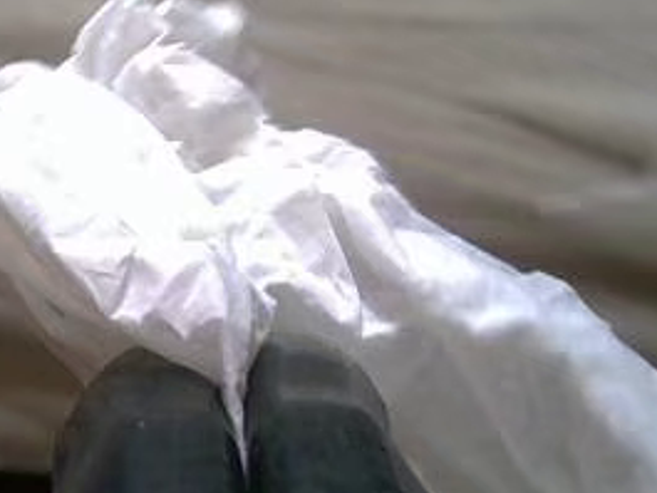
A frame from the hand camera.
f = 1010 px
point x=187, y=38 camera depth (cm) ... 12.4
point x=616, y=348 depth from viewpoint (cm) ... 11.6
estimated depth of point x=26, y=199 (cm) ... 9.1
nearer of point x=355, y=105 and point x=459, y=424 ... point x=459, y=424
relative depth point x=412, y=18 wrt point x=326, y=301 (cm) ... 18.5
